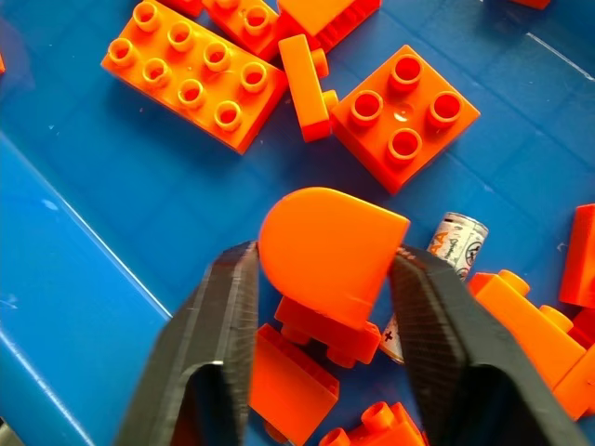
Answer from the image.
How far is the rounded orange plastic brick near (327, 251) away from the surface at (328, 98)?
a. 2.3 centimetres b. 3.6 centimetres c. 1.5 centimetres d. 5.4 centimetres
d
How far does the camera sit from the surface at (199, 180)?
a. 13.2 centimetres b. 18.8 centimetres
a
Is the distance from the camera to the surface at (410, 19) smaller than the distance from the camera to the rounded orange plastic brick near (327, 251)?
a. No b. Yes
a
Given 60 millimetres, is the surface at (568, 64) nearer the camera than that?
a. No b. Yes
a
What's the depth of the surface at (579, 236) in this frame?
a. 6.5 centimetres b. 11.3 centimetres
b
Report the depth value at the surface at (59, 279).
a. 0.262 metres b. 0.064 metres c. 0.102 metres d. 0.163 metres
c
